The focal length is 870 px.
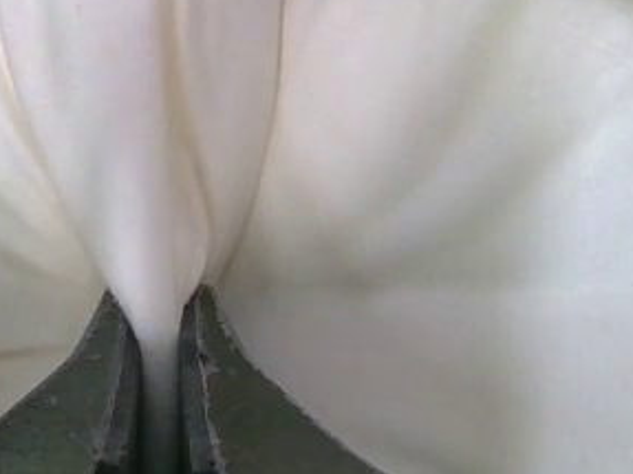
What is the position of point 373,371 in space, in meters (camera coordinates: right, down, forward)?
(0.008, 0.021, 0.139)

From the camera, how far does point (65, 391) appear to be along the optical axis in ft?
0.312

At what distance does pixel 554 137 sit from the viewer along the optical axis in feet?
0.433

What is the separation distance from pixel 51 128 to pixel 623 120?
3.39 inches

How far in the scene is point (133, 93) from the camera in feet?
0.444

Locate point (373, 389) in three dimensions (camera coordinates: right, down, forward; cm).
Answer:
(0.8, 2.3, 13.8)

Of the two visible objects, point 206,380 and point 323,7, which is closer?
point 206,380

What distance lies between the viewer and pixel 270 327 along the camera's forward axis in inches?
5.69

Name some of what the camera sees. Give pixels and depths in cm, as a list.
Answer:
- cream-white pillow (477, 203): 13.5 cm

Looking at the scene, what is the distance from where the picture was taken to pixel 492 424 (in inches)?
5.20

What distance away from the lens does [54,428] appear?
0.277 feet

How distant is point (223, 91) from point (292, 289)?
0.035 metres

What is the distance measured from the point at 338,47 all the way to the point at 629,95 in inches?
1.75

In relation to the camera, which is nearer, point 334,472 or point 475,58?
point 334,472

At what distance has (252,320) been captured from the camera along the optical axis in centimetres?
14.6

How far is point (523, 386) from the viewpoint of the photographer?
13.2cm

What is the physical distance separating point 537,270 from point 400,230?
0.021 m
